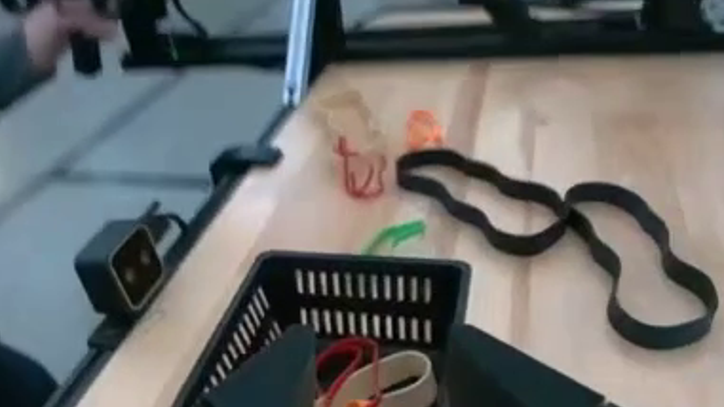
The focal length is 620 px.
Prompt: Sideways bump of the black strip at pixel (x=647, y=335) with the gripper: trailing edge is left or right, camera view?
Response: left

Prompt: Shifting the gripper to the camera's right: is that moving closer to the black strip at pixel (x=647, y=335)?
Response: yes

